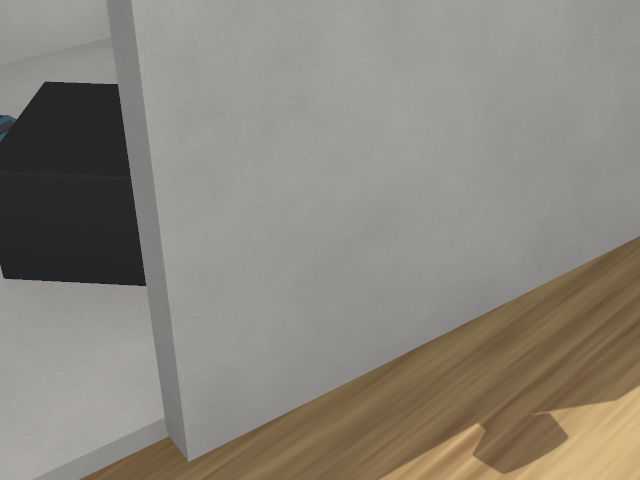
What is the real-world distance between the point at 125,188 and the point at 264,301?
0.254 ft

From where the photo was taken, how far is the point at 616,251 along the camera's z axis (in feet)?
1.195

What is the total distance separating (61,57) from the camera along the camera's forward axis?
49.2 centimetres

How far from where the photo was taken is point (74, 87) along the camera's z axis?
35.9 cm

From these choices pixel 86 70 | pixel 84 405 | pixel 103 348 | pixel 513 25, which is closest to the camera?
pixel 513 25

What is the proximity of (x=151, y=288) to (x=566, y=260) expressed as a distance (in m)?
0.168

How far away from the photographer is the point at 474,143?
10.97 inches

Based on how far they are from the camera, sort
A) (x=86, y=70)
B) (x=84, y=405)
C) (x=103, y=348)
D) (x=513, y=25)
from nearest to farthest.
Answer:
(x=513, y=25), (x=84, y=405), (x=103, y=348), (x=86, y=70)

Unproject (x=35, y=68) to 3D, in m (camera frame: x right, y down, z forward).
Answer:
(-0.149, -0.090, 0.481)

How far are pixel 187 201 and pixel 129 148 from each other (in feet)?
0.062

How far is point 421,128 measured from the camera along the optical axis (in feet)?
0.858

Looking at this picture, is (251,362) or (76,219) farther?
(76,219)

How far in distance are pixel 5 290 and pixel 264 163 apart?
0.143 meters

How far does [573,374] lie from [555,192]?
2.45 inches

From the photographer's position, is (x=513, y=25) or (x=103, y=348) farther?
(x=103, y=348)

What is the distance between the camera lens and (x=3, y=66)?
0.483 meters

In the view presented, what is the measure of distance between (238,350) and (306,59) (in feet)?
0.284

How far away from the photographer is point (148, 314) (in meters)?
0.320

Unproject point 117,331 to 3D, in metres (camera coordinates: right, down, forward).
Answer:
(-0.069, 0.031, 0.312)

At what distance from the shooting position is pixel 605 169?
0.329 m

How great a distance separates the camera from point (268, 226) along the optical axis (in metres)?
0.245

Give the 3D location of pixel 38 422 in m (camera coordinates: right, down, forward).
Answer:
(-0.085, 0.055, 0.279)

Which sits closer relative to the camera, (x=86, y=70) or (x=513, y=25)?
(x=513, y=25)
